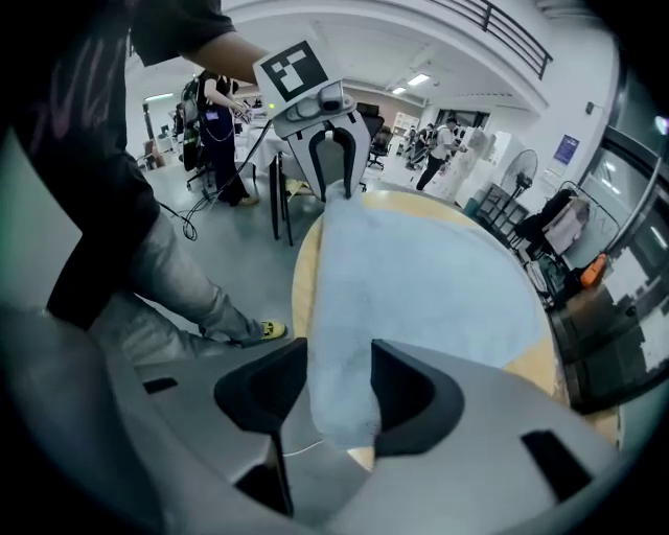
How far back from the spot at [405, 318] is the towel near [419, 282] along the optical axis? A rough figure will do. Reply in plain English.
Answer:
Estimated 0.04 m.
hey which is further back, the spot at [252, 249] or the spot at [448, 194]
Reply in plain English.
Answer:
I'd go with the spot at [448, 194].
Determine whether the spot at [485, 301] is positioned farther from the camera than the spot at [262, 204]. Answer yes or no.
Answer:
No
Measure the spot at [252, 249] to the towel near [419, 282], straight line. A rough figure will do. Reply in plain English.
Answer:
Roughly 1.25 m in a straight line.
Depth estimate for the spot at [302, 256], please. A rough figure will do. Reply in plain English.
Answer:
Close to 0.19 m.
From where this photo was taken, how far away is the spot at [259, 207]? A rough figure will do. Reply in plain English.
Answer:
1.48 m, roughly.
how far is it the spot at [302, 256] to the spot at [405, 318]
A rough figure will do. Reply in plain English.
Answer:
About 0.14 m, straight-line.
